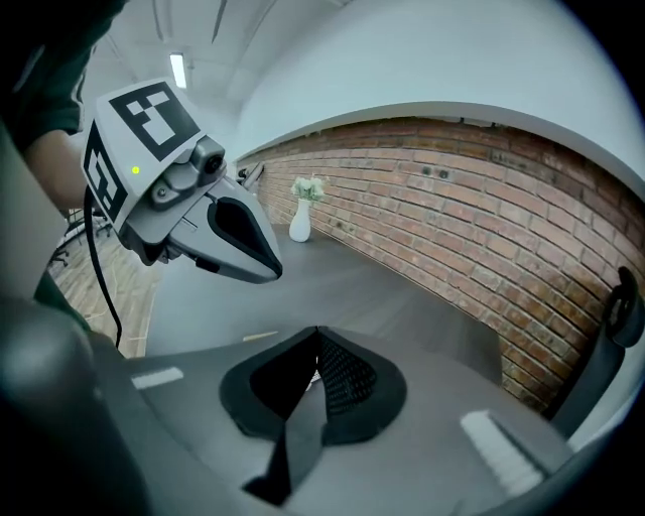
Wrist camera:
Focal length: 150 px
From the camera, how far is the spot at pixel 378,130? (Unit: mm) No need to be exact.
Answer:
594 mm
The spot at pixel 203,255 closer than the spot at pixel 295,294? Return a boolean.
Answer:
true
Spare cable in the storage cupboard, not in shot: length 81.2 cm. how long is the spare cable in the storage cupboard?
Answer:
The spare cable is 81.2 cm long.
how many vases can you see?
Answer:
one
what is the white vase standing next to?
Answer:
the brick wall
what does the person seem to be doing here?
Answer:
holding up a hand-held gripper with markers on it
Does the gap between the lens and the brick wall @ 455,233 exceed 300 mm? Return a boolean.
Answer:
true
